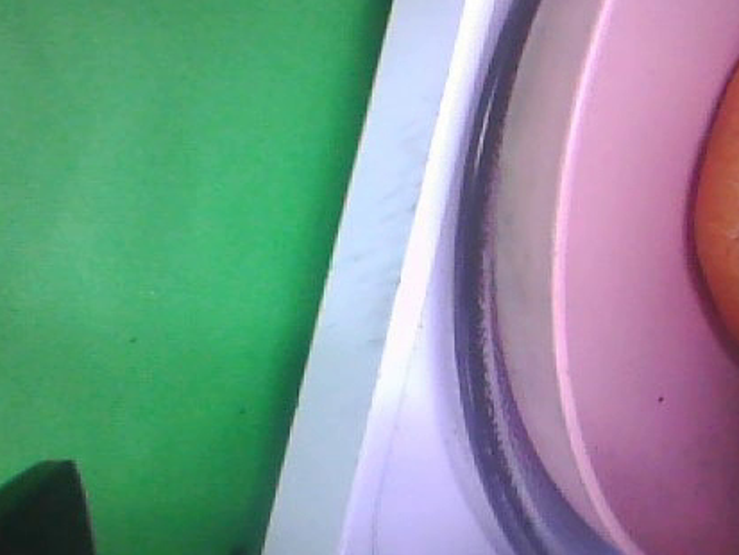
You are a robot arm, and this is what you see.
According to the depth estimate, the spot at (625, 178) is 0.21 m from the camera.
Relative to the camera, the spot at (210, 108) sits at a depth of 0.21 m.
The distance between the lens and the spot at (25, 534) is 0.11 m.
